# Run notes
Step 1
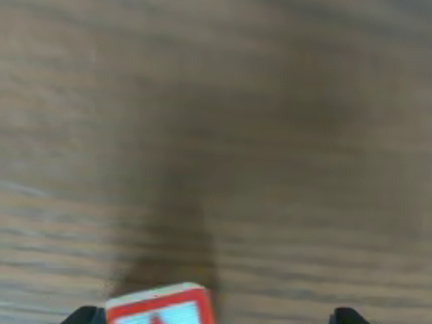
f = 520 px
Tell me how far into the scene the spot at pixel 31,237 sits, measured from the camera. 6.5 inches
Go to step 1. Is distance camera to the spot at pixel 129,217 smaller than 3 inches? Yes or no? no
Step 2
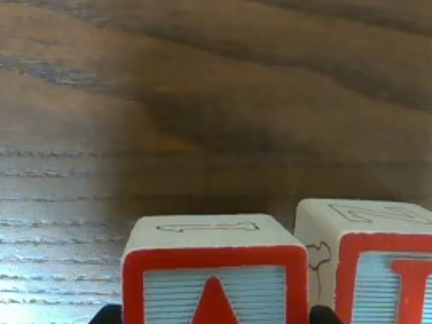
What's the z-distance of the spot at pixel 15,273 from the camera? 4.8 inches
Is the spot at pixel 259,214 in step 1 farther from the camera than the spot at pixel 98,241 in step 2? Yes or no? yes
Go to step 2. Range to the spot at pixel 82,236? 4.8 inches
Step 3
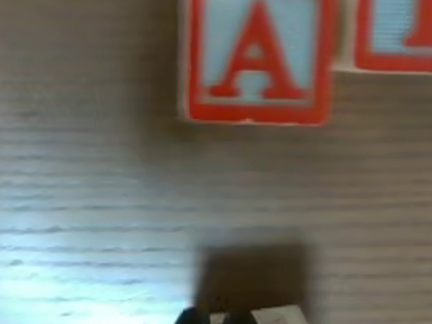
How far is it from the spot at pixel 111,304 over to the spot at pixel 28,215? 1.3 inches
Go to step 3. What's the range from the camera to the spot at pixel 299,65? 4.1 inches
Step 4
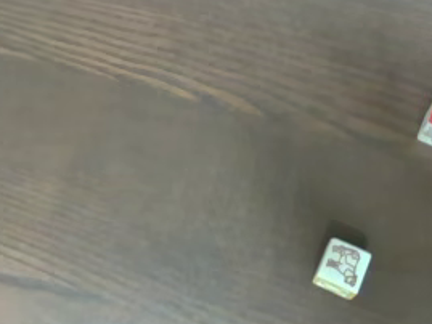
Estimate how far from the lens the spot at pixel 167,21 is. 19.2 inches
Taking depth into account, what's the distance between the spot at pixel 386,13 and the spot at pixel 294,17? 3.3 inches
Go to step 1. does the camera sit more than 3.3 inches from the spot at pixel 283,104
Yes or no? yes
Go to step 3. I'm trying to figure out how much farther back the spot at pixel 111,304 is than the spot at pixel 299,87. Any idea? 1.5 inches
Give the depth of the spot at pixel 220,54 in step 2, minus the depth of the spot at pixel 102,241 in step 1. -1.9 inches
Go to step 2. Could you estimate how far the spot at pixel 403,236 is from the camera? 3.8 inches
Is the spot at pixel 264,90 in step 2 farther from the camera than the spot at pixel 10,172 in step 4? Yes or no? no
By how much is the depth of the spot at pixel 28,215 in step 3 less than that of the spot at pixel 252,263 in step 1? 1.6 inches
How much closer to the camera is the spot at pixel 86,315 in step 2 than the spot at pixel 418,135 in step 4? 12.0 inches
